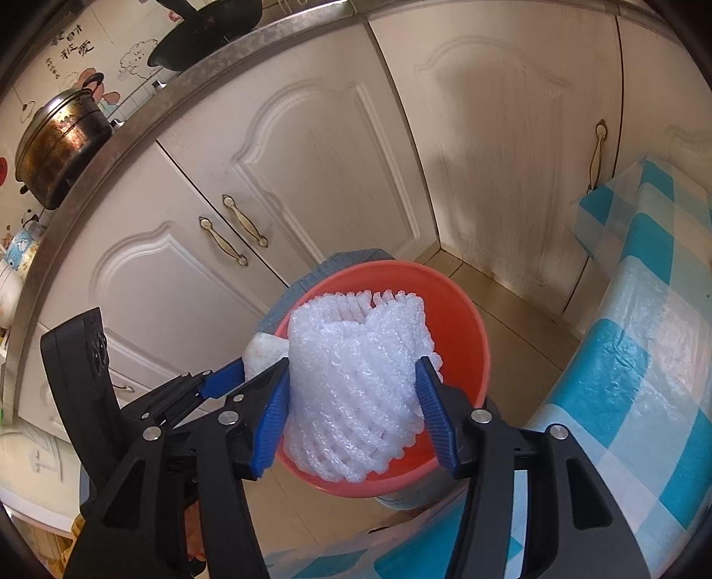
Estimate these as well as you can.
Estimate the camera's range to the cloth wad near (265, 352). Roughly 185 millimeters
Is the surface at (298, 211) in excess of 1000 millimeters from the lens? No
What's the depth to the surface at (188, 145)? Roughly 306 millimeters
If I'm looking through this camera, how far away is the surface at (521, 424)? Roughly 526 millimeters
I'd like the distance from the camera to the surface at (149, 383). Roughly 469 millimeters
What's the front-to-back distance from the surface at (474, 79) to the surface at (419, 206), relative to the camera? Roughly 380 millimeters
